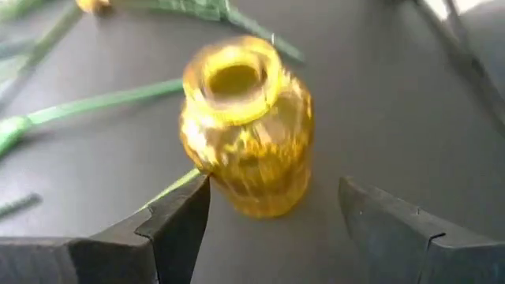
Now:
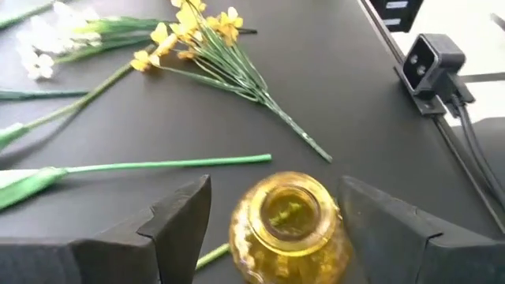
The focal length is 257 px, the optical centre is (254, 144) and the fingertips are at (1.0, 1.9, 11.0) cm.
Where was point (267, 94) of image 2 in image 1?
[228, 8]
